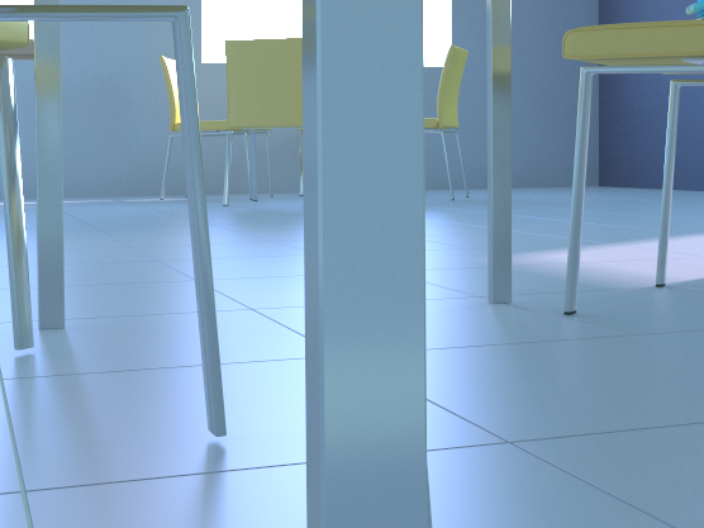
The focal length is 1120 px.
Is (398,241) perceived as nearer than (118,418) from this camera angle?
Yes

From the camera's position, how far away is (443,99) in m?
5.05

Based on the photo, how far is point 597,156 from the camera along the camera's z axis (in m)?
6.85

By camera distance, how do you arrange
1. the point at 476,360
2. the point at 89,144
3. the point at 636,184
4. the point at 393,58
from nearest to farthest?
the point at 393,58, the point at 476,360, the point at 89,144, the point at 636,184

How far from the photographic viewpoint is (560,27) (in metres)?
6.69

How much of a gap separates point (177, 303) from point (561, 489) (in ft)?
3.28

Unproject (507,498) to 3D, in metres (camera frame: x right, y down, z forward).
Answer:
(0.10, 0.15, 0.72)

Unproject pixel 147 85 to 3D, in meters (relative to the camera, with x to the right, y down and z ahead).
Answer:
(-1.09, -0.95, 5.90)

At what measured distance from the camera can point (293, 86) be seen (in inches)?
183

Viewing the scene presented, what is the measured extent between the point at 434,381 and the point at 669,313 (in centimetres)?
56

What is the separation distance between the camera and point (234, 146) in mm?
6093

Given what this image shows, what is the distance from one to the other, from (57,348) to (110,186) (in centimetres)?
474

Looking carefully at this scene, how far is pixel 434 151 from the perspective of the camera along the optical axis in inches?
255

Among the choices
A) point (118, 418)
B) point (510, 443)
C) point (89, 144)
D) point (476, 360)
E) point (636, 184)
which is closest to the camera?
point (510, 443)

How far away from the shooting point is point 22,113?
5.70 m

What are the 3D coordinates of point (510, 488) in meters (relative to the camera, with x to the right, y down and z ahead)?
(0.10, 0.14, 0.74)

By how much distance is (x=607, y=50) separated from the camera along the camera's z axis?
143cm

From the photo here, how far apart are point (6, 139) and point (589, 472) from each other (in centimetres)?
76

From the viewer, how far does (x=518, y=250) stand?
2498 millimetres

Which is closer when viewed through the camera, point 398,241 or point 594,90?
point 398,241

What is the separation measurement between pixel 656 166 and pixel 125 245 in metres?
4.26

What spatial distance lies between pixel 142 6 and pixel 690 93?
18.3 ft

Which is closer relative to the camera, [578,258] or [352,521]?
[352,521]
